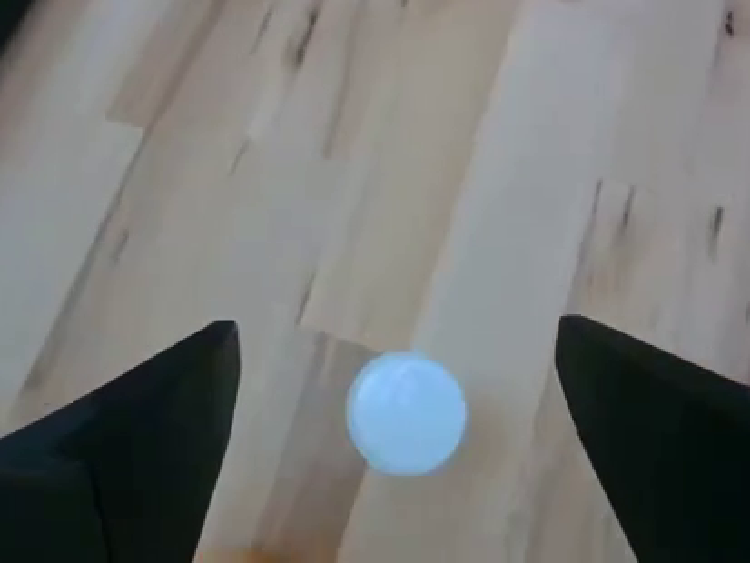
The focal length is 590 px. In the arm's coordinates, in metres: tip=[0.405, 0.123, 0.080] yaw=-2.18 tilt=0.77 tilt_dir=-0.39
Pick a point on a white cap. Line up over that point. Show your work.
White cap: pixel (404, 402)
Where the gripper would land: (406, 367)
Gap right in the image ≈ -0.001 m
Gap up in the image ≈ -0.007 m
Image right, in the arm's axes = (cos(yaw), sin(yaw)) = (cos(-2.18), sin(-2.18)) = (-0.572, -0.820)
Image up, in the arm's axes = (-sin(yaw), cos(yaw)) = (0.820, -0.572)
Move = gap right · image right + gap up · image up = -0.001 · (-0.572, -0.820) + (-0.007) · (0.820, -0.572) = (-0.005, 0.005) m
Target = tip + move = (0.405, 0.123) + (-0.005, 0.005) = (0.400, 0.128) m
Length of the move = √((-0.005)² + 0.005²) = 0.007 m
Lined up already (within 0.02 m)? 0.007 < 0.02, so yes
